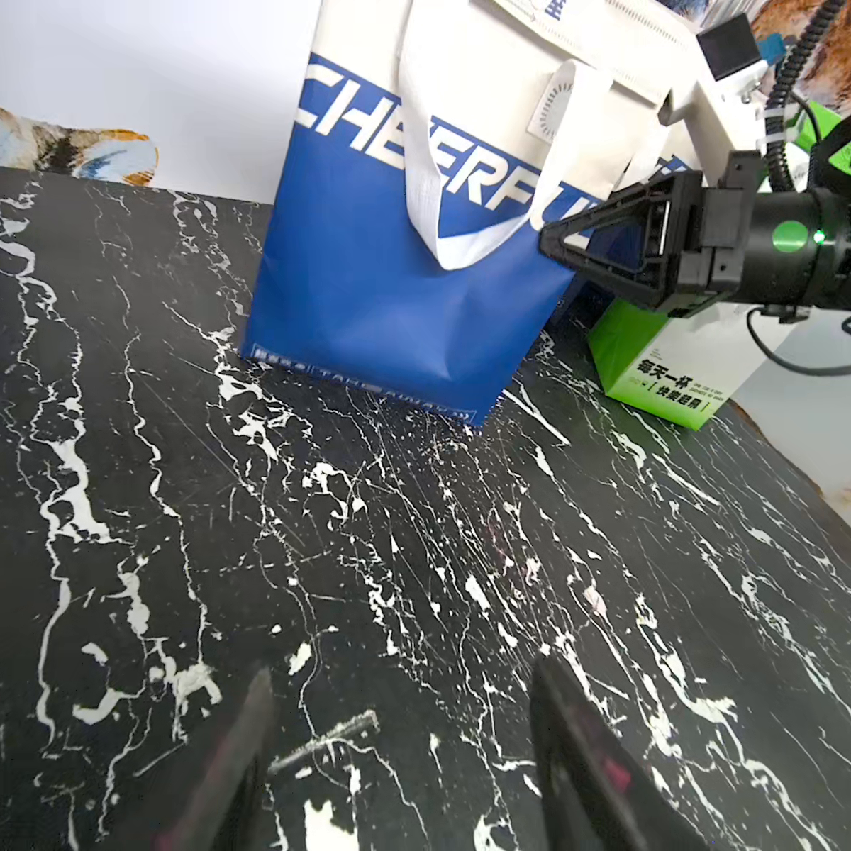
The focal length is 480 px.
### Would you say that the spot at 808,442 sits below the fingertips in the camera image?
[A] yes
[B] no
[B]

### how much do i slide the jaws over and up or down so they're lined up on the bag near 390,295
Left: 1.1 centimetres and up: 1.2 centimetres

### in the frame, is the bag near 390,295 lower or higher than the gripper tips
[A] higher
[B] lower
[A]

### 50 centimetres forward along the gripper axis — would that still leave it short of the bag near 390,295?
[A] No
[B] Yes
[A]

